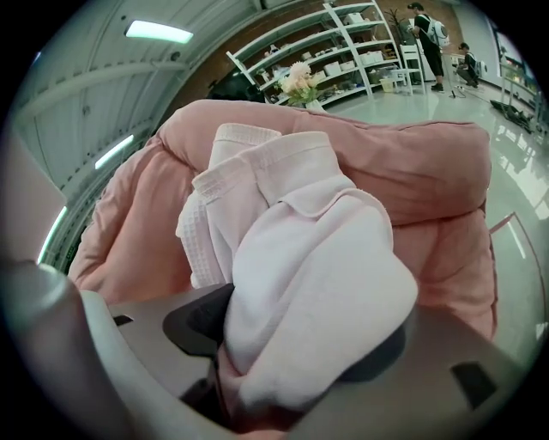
Operator: How far is the surface at (183,203) from the surface at (209,130)? (Unit: mm)
Robot: 167 millimeters
Operator: Depth of the surface at (242,120) from the viewer? (Unit: mm)
Robot: 221 millimeters
Operator: From the camera, how far is the surface at (185,119)? (Unit: mm)
Robot: 216 millimeters
